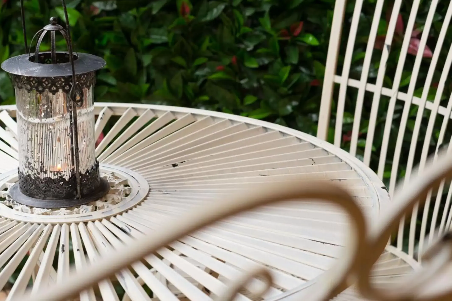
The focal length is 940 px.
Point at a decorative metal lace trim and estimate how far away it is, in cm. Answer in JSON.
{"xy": [53, 82], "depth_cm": 106.2}
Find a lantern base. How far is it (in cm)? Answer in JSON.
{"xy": [59, 202], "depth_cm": 108.4}
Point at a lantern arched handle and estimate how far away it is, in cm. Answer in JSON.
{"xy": [63, 32], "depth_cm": 109.0}
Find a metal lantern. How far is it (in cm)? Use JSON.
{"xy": [54, 119], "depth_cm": 107.8}
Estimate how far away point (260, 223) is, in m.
1.032
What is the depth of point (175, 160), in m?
1.214
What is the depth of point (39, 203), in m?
1.079
